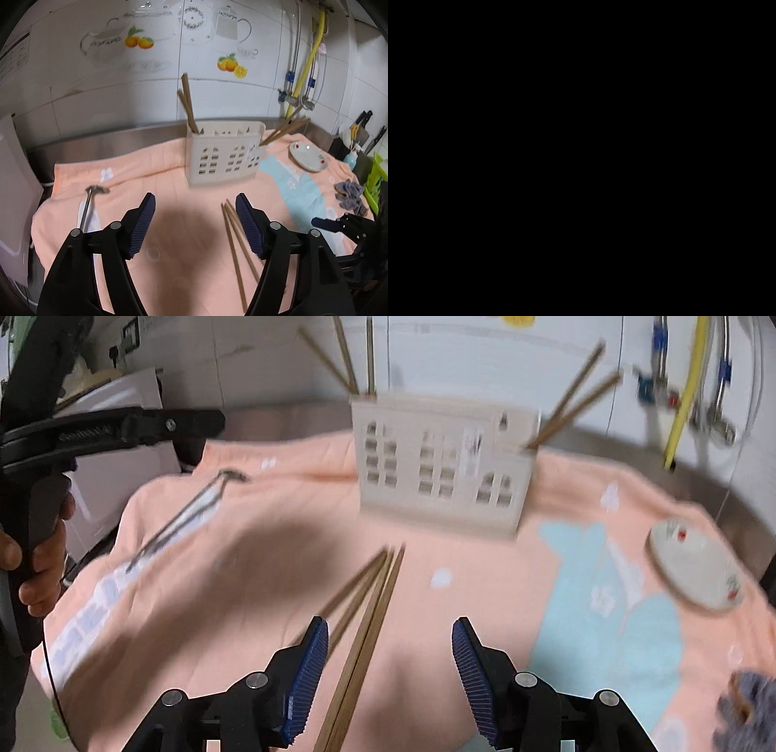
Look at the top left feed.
| the small white dish at pixel 308,158 distance from lens | 18.6 in. |
| the peach towel at pixel 170,267 distance from lens | 7.5 in. |
| pixel 245,67 distance from lens | 13.7 in. |
| the cream plastic utensil caddy at pixel 224,155 distance from lens | 11.7 in. |
| the metal ladle at pixel 86,206 distance from lens | 8.9 in. |
| pixel 292,237 distance from lens | 2.4 in. |
| range to pixel 130,74 | 10.6 in. |
